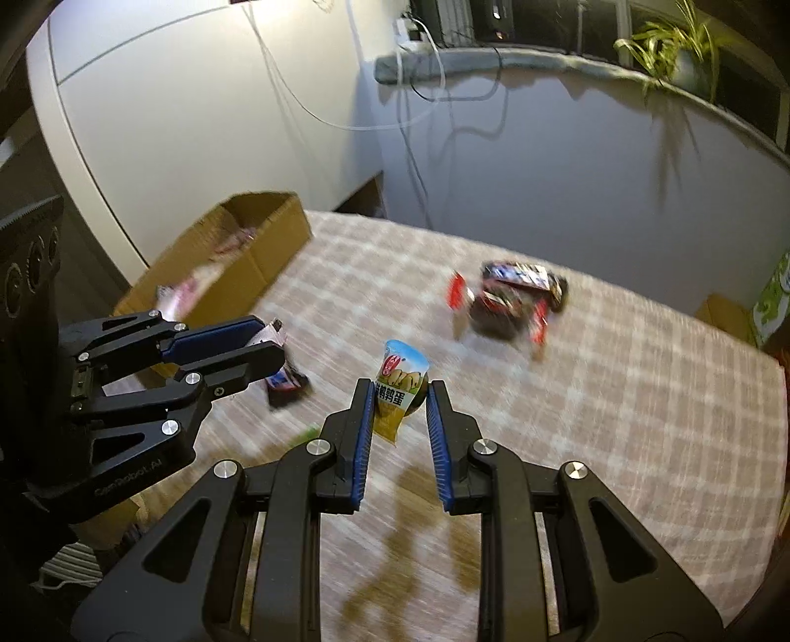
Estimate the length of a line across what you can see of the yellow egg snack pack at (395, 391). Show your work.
Physical span ≈ 2.0 cm
Opposite edges: (375, 386), (423, 400)
Span in pixels = √((423 − 375)² + (400 − 386)²) = 50 px
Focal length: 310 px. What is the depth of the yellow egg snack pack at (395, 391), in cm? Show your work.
Distance = focal length × physical span / span in pixels = 310 × 2.0 / 50 = 12.4 cm
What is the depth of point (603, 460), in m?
0.155
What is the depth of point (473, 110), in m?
0.543
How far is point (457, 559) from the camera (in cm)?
13.6
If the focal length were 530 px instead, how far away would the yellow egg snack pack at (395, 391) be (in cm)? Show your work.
Distance = focal length × physical span / span in pixels = 530 × 2.0 / 50 = 21.2 cm
